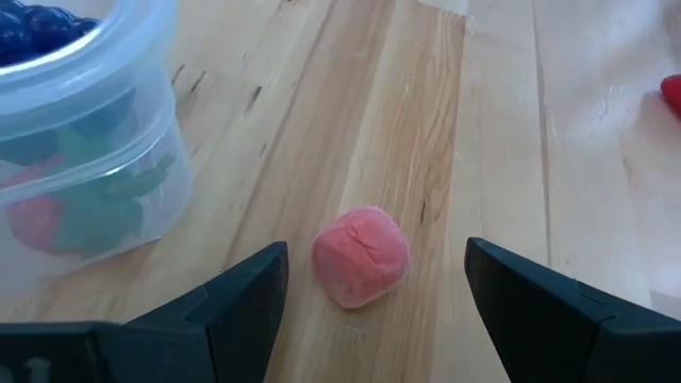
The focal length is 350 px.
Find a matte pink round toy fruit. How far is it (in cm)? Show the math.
Position in the image: (360, 248)
Endpoints: (320, 283), (400, 230)
Span in the image = √((400 - 320)² + (283 - 230)²) = 96 px
True span ≈ 3.2 cm
Depth = focal length × true span / span in the image = 350 × 3.2 / 96 = 11.7 cm
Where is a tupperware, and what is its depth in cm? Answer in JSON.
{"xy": [100, 97], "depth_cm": 5.1}
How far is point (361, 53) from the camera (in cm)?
18.0
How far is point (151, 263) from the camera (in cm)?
11.7
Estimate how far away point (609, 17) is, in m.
0.23
